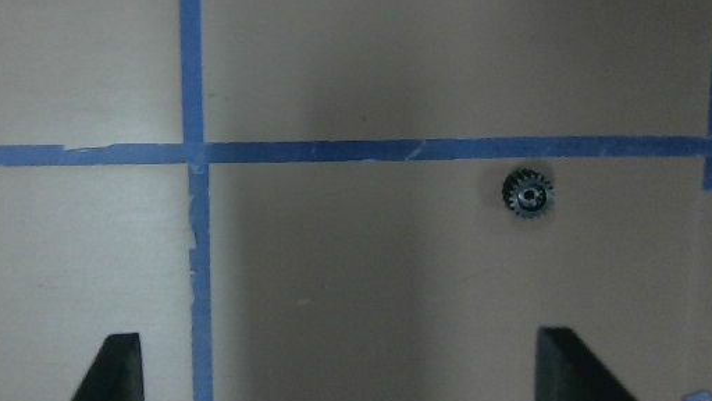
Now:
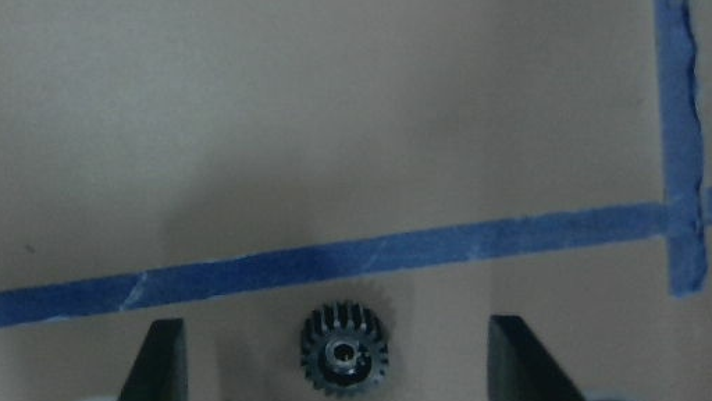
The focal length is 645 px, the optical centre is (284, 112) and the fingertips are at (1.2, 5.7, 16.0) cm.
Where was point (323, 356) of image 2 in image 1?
[518, 196]
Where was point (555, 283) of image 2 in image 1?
[643, 175]
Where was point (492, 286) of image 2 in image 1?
[611, 172]
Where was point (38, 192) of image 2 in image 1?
[372, 85]
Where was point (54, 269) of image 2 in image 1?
[374, 131]
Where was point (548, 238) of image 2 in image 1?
[643, 149]
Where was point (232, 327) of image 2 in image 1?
[466, 177]
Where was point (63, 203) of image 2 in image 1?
[385, 94]
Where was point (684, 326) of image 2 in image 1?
[708, 209]
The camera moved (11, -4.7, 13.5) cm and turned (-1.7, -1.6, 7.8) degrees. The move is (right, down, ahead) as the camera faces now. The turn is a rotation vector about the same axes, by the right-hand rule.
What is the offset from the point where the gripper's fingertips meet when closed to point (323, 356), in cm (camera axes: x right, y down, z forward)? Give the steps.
Match in image 1: (518, 196)
Lens distortion: small
With the camera's turn undone = (518, 196) rotated by (1.7, 1.6, -7.8) degrees = (546, 143)
Shift in x = 546 - 323 = 223 px
Pixels from centre = 546 - 284 = 262 px
Depth = (focal length * move right - pixels from centre * move ahead) / shift = (645 * 11 - 262 * 13.5) / 223 = (7095 - 3537) / 223 = 3558 / 223 = 16.0 cm
Right of the camera = (x - centre x) * depth / focal length = (323 - 284) * 16.0 / 645 = 1.0 cm
Down from the camera = (y - centre y) * depth / focal length = (356 - 112) * 16.0 / 645 = 6.1 cm
Offset = (right, down, depth) - fingertips = (1.0, 6.1, 16.0) - (1.2, 5.7, 16.0) = (-0.2, 0.4, 0.0) cm
Is that point where the fingertips would close? yes
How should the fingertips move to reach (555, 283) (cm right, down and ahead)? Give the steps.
Match in image 1: (643, 175)
Lens distortion: small
With the camera's turn undone = (643, 175) rotated by (1.7, 1.6, -7.8) degrees = (670, 105)
Shift in y = 105 - 283 = -178 px
Pixels from centre = 105 - 112 = -7 px
Depth = (focal length * move down - pixels from centre * move ahead) / shift = (645 * (-4.7) - (-7) * 13.5) / (-178) = (-3031.5 - (-94.5)) / (-178) = -2937 / (-178) = 16.5 cm
Right of the camera = (x - centre x) * depth / focal length = (555 - 284) * 16.5 / 645 = 6.9 cm
Down from the camera = (y - centre y) * depth / focal length = (283 - 112) * 16.5 / 645 = 4.4 cm
Offset = (right, down, depth) - fingertips = (6.9, 4.4, 16.5) - (1.2, 5.7, 16.0) = (5.7, -1.3, 0.5) cm
Is that point where the fingertips would close? no
